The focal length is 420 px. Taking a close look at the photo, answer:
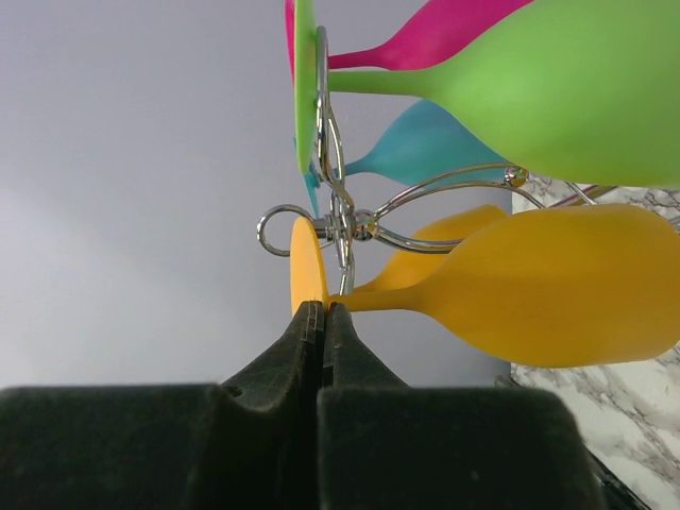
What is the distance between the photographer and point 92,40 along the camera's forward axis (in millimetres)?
611

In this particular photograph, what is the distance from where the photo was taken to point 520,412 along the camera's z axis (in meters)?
0.031

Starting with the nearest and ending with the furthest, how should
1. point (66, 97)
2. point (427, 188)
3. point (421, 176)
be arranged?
point (427, 188), point (421, 176), point (66, 97)

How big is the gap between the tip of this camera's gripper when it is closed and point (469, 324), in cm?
6.4

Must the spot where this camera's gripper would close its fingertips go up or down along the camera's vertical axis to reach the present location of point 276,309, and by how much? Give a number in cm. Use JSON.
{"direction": "down", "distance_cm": 6.9}

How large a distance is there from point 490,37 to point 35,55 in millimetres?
712

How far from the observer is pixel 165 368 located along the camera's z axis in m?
0.709

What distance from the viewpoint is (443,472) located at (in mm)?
29

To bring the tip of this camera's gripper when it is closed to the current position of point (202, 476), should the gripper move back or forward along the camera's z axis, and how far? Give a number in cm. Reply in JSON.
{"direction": "back", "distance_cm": 11.6}

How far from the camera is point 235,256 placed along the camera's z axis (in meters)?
0.689

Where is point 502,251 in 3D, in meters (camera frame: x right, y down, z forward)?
(0.068, -0.003, 0.179)

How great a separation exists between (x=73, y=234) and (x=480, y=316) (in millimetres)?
687

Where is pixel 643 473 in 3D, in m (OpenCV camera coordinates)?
(0.330, 0.237, 0.452)

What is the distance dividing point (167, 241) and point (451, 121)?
52.4cm

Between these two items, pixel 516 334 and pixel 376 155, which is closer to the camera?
pixel 516 334

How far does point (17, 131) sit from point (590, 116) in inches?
29.99

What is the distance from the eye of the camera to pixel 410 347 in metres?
0.757

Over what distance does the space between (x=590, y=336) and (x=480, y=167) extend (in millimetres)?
101

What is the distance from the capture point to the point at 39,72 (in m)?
0.610

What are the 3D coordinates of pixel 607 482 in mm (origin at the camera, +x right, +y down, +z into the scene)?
(329, 280, 512)

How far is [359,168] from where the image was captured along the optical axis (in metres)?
0.333

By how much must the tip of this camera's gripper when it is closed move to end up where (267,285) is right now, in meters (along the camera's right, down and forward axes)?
(-0.122, 0.026, 0.554)

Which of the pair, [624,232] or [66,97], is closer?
[624,232]

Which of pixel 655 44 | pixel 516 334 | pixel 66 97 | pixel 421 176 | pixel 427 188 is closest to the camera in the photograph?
pixel 655 44

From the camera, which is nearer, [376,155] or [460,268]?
[460,268]

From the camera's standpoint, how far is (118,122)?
634 millimetres

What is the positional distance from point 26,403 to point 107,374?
78.9 cm
